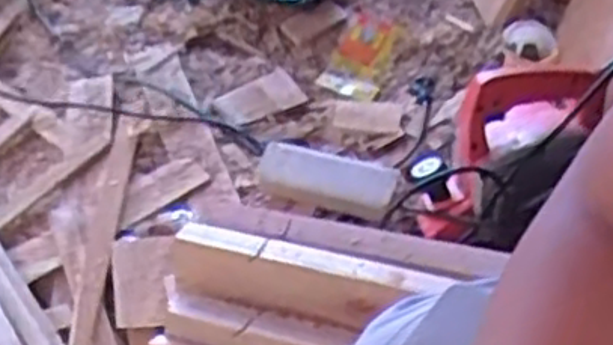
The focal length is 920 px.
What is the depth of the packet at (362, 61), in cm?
127.7
